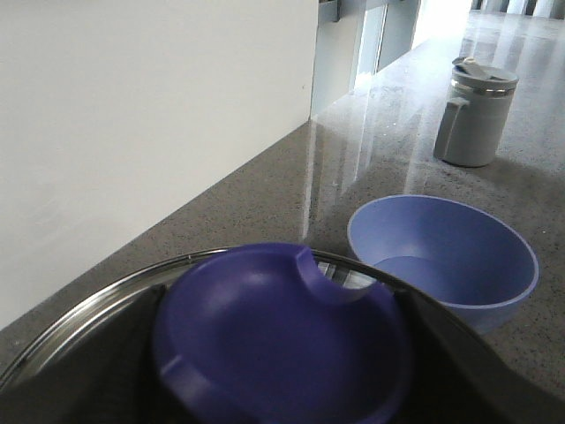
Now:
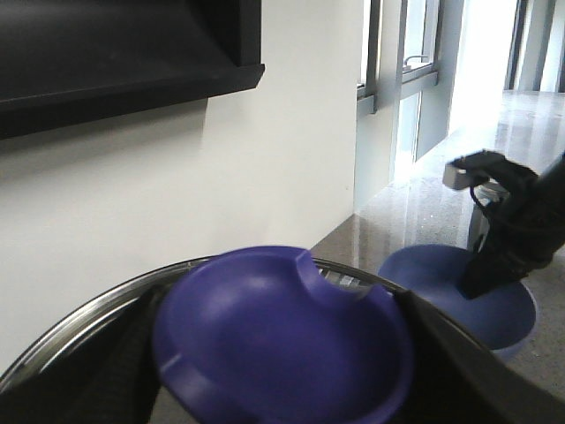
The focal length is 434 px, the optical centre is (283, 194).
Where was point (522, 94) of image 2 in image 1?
[489, 14]
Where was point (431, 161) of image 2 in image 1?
[395, 71]
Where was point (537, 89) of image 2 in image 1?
[504, 11]
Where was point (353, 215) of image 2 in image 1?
[310, 120]
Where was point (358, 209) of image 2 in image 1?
[316, 115]
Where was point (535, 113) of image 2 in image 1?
[501, 31]
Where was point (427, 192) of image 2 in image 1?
[391, 100]
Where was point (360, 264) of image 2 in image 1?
[315, 171]
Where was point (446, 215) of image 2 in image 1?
[410, 124]
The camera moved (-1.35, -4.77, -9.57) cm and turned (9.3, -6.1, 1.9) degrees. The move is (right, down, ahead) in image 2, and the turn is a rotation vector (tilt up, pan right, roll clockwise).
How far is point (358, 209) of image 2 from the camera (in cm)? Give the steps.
Match in image 1: (316, 115)
Lens distortion: small
With the camera's turn undone = (316, 115) rotated by (-9.3, 6.1, -1.9) degrees = (361, 184)
Parallax in y = 184 − 209 = -25 px
Pixels from centre = 184 − 194 = -10 px
Depth = (focal length × move down − pixels from centre × move ahead) ÷ parallax = (434 × (-4.77) − (-10) × (-9.57)) ÷ (-25) = (-2070.18 − 95.7) ÷ (-25) = -2165.88 ÷ (-25) = 86.6 cm
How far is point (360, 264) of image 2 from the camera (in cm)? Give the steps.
Match in image 1: (315, 171)
Lens distortion: small
With the camera's turn undone = (315, 171) rotated by (-9.3, 6.1, -1.9) degrees = (363, 240)
Parallax in y = 240 − 264 = -24 px
Pixels from centre = 240 − 194 = 46 px
Depth = (focal length × move down − pixels from centre × move ahead) ÷ parallax = (434 × (-4.77) − 46 × (-9.57)) ÷ (-24) = (-2070.18 − (-440.22)) ÷ (-24) = -1629.96 ÷ (-24) = 67.9 cm
